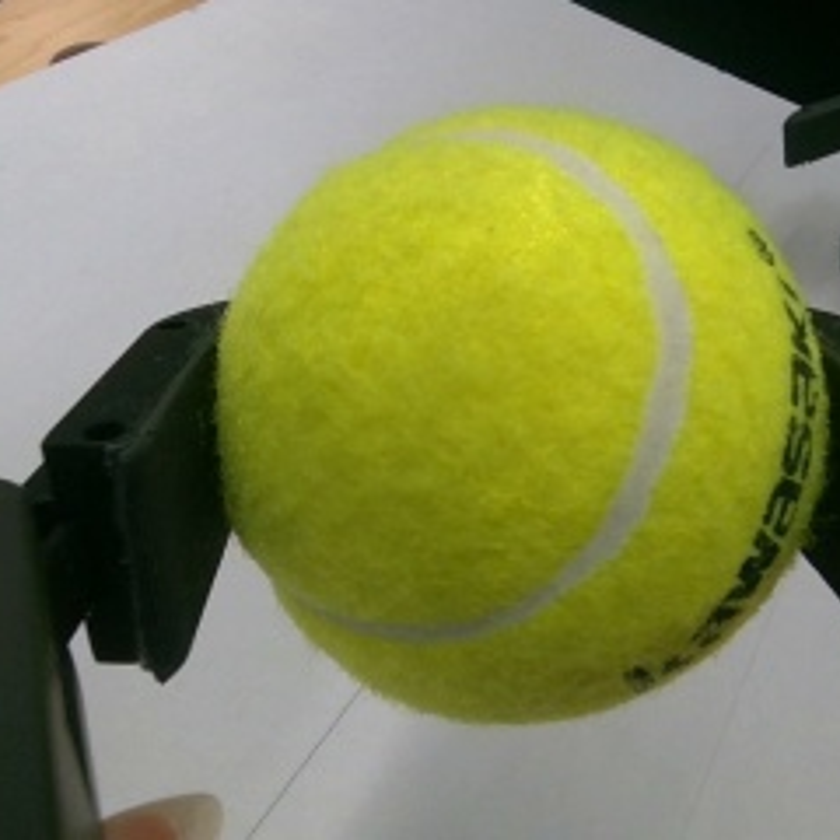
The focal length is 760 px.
[request] the yellow-green tennis ball how wide
Options: 0.063 m | 0.038 m | 0.023 m | 0.014 m
[reply] 0.063 m
[request] what is distance of the yellow-green tennis ball to the camera
Options: 0.243 m | 0.068 m | 0.036 m | 0.128 m
[reply] 0.068 m
